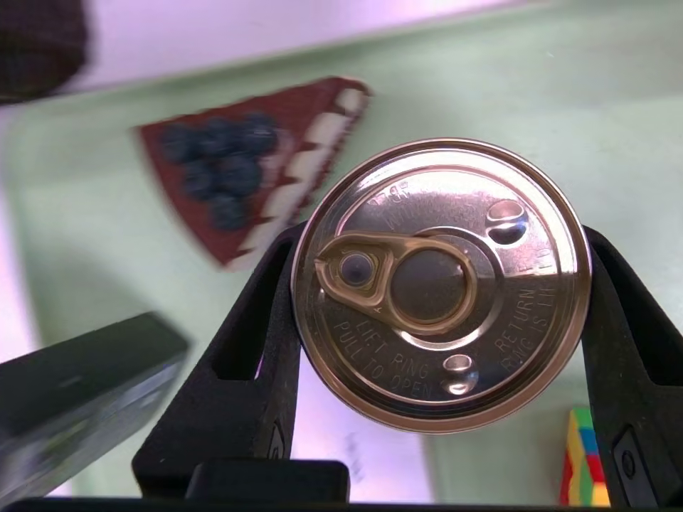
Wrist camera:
the can at pixel (442, 278) grasp width (centimeters):
6.4
the can at pixel (442, 278) distance from viewpoint (centimeters):
9.6
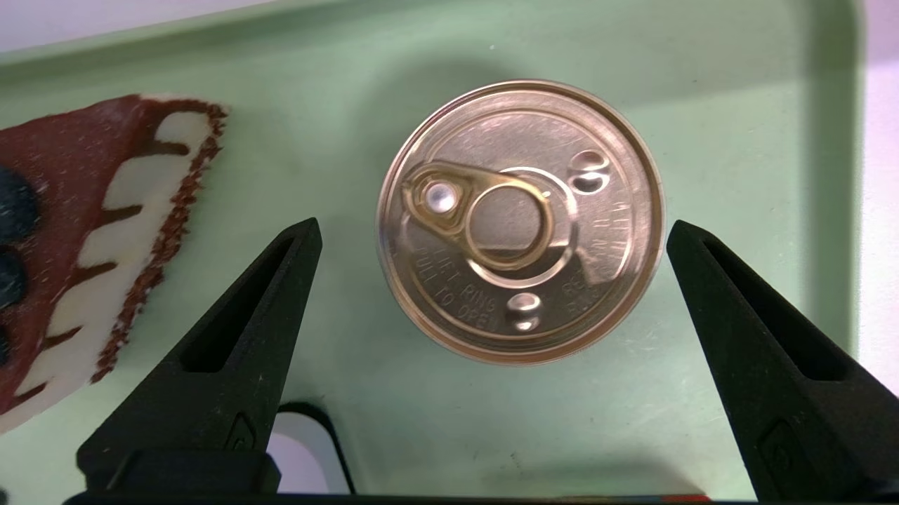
the pale green tray at pixel (725, 74) distance from viewpoint (centimeters):
13.3
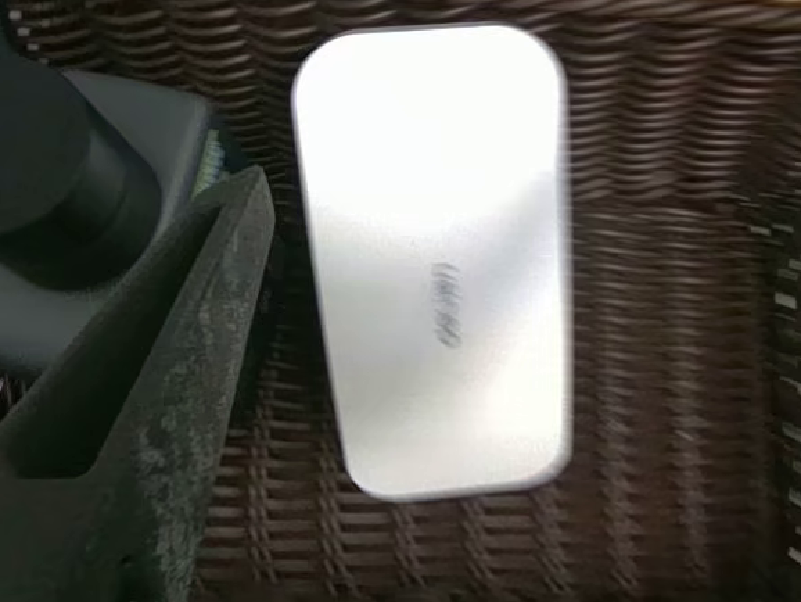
the white case at pixel (427, 101) distance from viewpoint (centimeters):
20.7
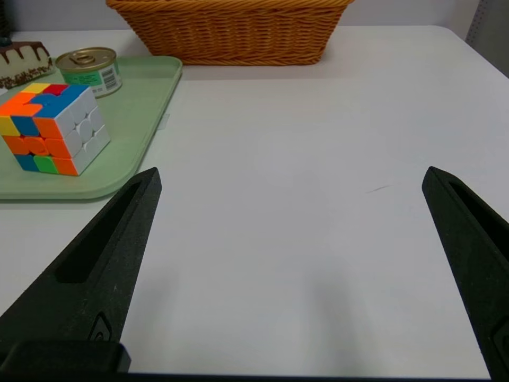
the colour cube at pixel (49, 123) distance from viewpoint (centimeters):
25.1
